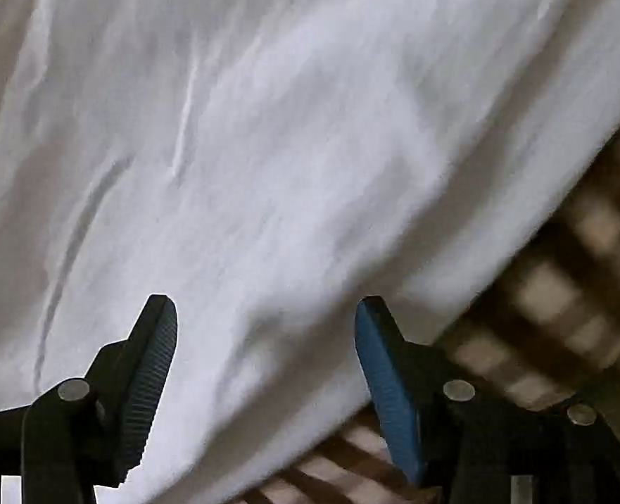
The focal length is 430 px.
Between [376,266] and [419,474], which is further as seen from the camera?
[376,266]

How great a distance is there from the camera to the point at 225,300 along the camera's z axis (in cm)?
14.6

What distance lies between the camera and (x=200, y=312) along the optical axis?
0.494ft

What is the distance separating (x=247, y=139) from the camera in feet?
0.421

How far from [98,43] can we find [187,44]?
0.039m

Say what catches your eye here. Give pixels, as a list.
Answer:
- pants [268,34]

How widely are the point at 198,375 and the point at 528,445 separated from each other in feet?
0.396

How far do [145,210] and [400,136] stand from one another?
92 millimetres

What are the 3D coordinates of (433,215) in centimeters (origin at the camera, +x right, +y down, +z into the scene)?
(3.5, -1.0, 11.9)

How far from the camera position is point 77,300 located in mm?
171

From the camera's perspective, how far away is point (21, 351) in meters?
0.192

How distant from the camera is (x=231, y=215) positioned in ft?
0.451

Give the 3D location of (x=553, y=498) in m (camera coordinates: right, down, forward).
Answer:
(0.046, 0.047, 0.062)

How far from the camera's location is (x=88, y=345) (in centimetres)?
17.5

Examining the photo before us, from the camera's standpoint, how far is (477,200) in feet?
0.378

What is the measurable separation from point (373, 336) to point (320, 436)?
63 mm
